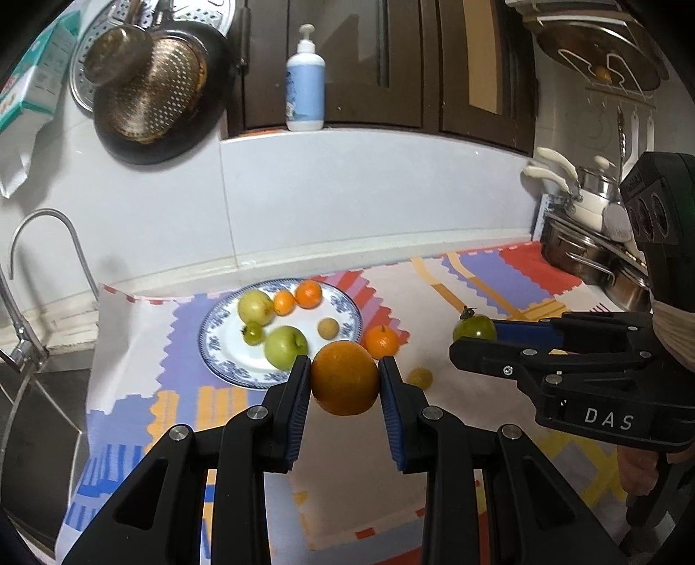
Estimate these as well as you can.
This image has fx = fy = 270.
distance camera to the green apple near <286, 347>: 26.5 cm.
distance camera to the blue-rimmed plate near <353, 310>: 36.4 cm.
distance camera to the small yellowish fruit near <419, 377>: 25.5 cm.
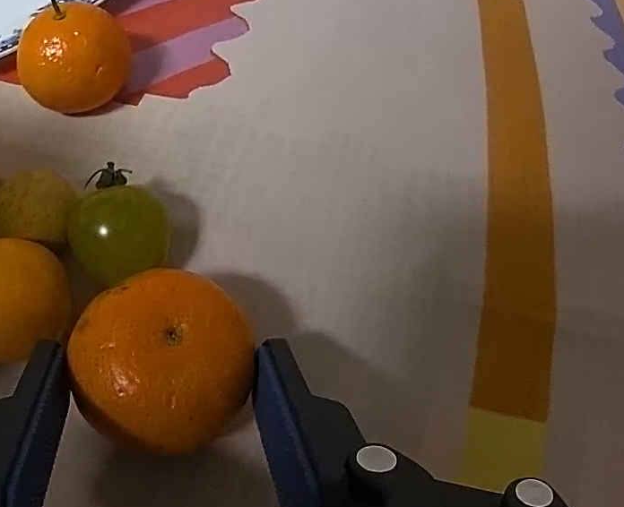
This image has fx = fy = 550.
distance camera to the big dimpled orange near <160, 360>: 10.2 cm.
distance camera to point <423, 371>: 14.5 cm.
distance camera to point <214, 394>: 10.5 cm.
